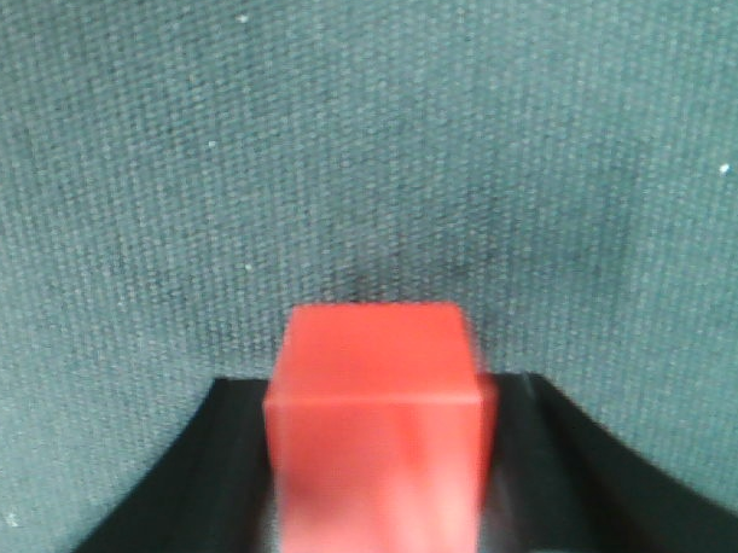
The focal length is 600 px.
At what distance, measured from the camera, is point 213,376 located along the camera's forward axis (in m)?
0.14

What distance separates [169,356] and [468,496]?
7.8 centimetres

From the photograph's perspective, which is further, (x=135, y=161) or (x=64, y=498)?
(x=64, y=498)

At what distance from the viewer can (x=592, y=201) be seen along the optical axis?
124 millimetres

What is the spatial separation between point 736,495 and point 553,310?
75 millimetres

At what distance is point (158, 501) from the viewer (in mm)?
74

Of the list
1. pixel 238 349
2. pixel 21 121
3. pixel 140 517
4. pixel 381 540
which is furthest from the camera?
pixel 238 349

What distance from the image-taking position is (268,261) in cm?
12.9

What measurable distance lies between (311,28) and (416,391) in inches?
2.73

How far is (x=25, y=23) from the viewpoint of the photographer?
0.11 meters

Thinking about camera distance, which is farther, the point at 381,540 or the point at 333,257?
the point at 333,257

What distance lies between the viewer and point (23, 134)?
11.8 centimetres

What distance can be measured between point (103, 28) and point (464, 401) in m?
0.09

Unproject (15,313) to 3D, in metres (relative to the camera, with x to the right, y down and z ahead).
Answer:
(-0.079, 0.008, 0.135)

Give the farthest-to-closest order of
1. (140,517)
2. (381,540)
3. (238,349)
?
(238,349), (381,540), (140,517)

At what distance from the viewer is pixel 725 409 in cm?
14.5

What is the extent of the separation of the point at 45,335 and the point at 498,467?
10.6cm

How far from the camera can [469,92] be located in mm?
115

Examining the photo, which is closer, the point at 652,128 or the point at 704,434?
the point at 652,128

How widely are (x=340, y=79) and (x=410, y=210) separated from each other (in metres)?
0.03

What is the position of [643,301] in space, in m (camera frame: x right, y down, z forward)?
(0.061, 0.005, 0.133)

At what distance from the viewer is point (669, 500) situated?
0.07 metres

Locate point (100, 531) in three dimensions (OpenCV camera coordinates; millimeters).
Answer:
(-30, 29, 69)
